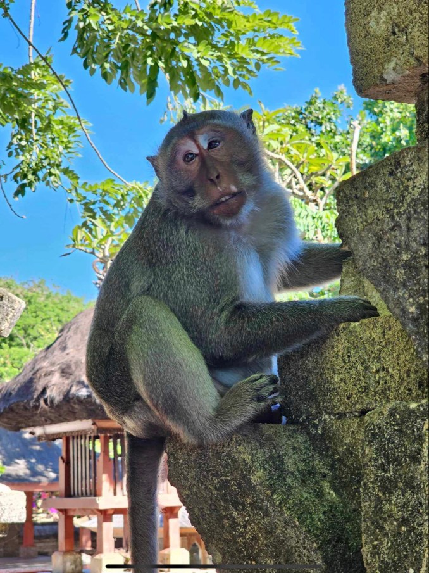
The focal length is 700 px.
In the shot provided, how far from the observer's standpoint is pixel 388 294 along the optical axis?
211 centimetres

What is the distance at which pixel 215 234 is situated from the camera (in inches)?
126

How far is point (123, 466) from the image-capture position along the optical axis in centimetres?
1244

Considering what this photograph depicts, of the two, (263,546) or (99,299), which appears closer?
(263,546)

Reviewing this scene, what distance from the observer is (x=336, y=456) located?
2611 mm

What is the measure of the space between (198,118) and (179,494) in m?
1.69

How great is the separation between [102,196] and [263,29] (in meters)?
3.76

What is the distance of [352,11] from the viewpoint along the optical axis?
7.76 feet

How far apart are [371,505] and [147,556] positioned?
1.59 metres

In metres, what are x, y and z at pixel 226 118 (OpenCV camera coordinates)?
(0.06, -0.80, 3.33)

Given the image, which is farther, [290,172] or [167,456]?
[290,172]

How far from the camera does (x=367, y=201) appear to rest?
220cm

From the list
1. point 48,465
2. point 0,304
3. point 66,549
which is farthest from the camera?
point 48,465

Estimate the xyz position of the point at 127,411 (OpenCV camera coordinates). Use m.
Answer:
(-0.41, 0.59, 3.32)

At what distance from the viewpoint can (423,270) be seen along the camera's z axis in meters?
1.99

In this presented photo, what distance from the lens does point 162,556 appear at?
1285 cm

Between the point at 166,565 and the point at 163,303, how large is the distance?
1160 mm

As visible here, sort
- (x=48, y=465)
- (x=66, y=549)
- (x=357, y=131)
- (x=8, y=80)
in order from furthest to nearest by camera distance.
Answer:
(x=48, y=465)
(x=66, y=549)
(x=357, y=131)
(x=8, y=80)

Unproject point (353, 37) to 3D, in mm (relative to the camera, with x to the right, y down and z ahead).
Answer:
(470, -842, 2369)

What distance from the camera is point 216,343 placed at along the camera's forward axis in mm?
3082

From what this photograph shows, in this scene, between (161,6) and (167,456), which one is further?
(161,6)

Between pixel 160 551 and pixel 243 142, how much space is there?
11413 mm

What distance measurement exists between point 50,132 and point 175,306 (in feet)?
19.3
